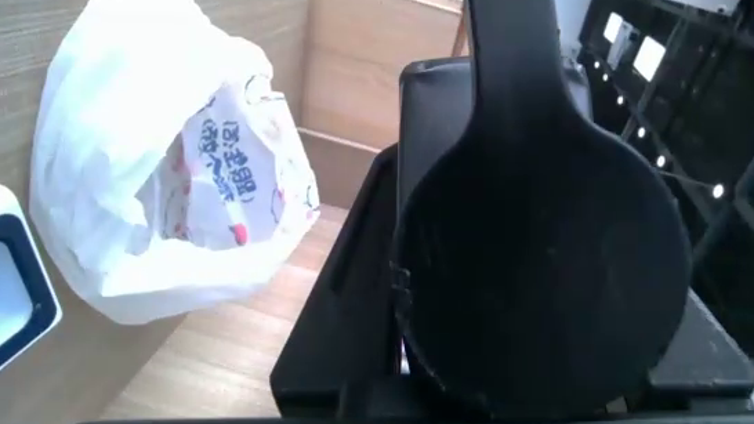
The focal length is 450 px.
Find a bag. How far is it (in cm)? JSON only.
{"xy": [136, 115], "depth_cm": 31.2}
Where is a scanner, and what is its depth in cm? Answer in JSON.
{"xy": [14, 301], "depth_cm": 27.3}
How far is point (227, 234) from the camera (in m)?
0.533
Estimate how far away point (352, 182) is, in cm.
86.4
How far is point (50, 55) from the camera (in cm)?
31.9
